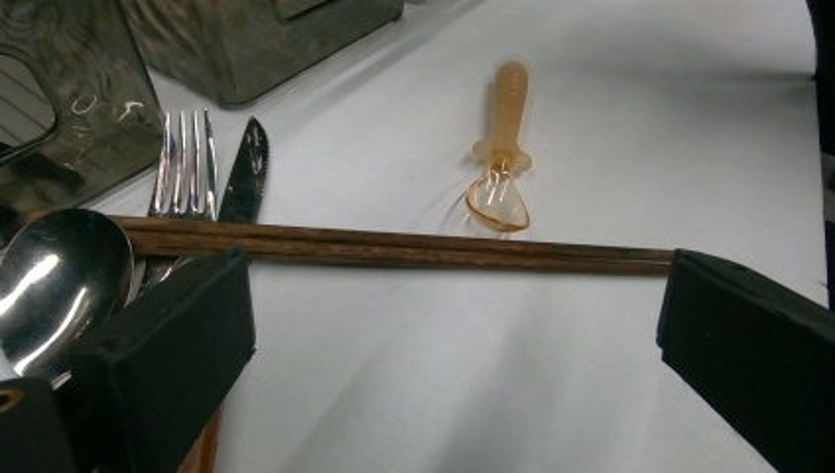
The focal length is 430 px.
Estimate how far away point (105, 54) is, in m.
0.141
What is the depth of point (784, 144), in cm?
24.5
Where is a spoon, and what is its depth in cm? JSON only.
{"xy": [60, 274], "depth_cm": 12.5}
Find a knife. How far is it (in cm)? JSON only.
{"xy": [245, 178], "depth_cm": 17.6}
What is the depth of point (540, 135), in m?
0.224
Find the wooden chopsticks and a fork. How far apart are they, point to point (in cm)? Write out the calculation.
Wooden chopsticks: pixel (394, 245), depth ≈ 15.7 cm
Fork: pixel (186, 164), depth ≈ 17.7 cm
Gap in the image plane ≈ 9.4 cm
Depth gap = 17.7 − 15.7 = 2.0 cm
Total distance = √(gap in the image plane² + depth gap²) = √(9.4² + 2.0²) = 9.6 cm
